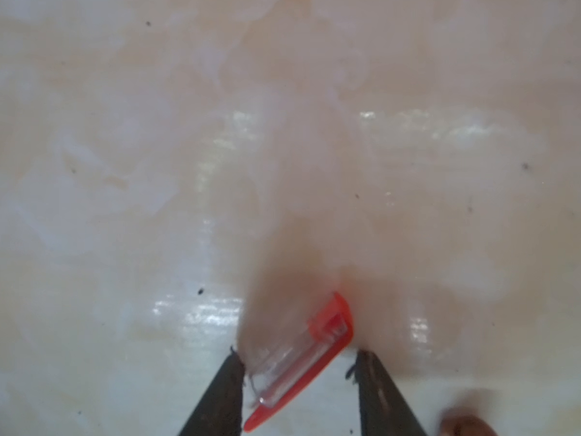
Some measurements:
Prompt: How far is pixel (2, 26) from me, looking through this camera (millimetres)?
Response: 78

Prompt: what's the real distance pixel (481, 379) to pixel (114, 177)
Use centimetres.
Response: 12

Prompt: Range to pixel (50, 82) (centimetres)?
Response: 8

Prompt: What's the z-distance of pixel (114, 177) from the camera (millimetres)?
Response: 88

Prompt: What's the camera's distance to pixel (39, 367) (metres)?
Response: 0.11

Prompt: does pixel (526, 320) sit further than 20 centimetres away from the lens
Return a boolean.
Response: false

